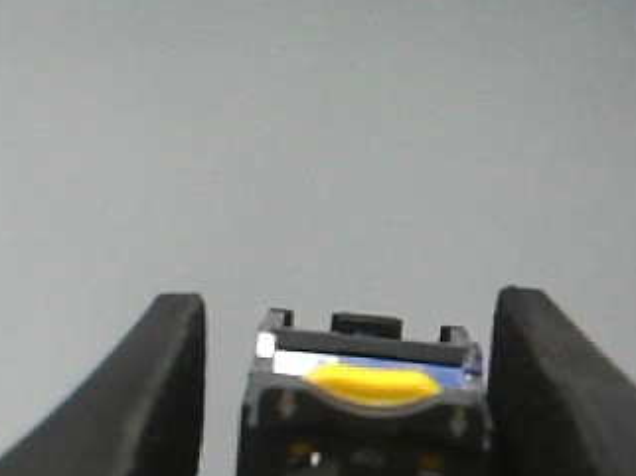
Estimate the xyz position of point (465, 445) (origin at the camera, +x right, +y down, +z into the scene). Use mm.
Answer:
(16, 23, 111)

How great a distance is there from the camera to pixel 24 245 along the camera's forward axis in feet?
6.110

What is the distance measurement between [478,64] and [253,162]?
27.89 inches

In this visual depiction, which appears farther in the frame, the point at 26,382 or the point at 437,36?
the point at 437,36

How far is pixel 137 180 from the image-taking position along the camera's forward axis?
2028 millimetres

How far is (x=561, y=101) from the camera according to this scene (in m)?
2.274

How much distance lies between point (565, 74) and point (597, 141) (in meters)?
0.327

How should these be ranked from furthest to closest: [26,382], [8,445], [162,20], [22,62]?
[162,20], [22,62], [26,382], [8,445]

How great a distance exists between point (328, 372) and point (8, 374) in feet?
5.135

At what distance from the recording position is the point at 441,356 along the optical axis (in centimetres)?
12.2

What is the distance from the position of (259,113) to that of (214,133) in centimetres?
12.7

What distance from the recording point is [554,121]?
2.197 metres

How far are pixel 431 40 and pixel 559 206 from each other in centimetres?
80.3

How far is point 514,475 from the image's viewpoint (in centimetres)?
11.1

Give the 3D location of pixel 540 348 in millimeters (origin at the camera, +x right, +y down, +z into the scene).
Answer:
(23, 11, 102)

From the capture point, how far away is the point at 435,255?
1806 mm

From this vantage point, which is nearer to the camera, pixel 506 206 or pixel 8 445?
pixel 8 445

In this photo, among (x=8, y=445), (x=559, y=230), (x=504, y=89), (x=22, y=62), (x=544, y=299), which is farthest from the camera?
(x=22, y=62)

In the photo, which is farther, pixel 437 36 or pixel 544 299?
pixel 437 36

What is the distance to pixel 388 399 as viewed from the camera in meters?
0.111

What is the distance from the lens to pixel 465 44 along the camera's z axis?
2532 mm

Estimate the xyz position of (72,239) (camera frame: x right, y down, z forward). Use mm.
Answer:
(-460, 2, 1870)

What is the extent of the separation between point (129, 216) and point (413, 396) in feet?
6.099
